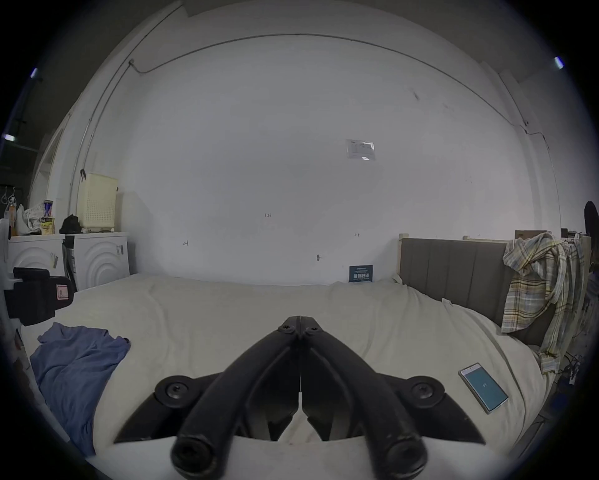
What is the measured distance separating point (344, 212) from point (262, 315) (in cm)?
85.1

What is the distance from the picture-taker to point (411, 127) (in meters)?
1.14

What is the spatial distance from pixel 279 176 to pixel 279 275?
67.7 cm

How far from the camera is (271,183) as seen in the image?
1.17 meters

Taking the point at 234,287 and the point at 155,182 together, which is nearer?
the point at 234,287

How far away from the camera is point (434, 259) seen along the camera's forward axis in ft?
2.43

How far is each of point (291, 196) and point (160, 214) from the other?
3.578 ft

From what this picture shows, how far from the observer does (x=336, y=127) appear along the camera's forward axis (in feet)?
3.80

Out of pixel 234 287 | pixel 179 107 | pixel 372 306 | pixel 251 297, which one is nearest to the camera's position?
pixel 372 306

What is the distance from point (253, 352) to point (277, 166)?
124.3cm

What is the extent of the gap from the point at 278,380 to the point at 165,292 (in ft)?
3.35

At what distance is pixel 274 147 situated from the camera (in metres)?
1.16

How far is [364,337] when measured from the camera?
0.48 metres

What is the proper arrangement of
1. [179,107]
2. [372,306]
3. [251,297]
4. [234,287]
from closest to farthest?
[372,306], [251,297], [234,287], [179,107]

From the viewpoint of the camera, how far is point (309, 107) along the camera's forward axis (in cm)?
114.9

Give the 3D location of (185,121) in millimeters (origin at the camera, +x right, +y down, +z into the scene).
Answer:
(-1022, -1057, 1137)

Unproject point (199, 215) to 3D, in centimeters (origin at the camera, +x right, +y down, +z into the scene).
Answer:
(-73.9, -18.1, 116.9)

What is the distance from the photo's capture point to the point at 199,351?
1.265 feet

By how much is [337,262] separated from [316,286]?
22.7 centimetres

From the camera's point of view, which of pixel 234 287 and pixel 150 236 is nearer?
pixel 234 287

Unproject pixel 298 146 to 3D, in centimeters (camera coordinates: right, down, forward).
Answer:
(-0.5, -67.2, 116.4)

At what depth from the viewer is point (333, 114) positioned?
115.1 centimetres

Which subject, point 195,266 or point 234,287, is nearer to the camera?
point 234,287
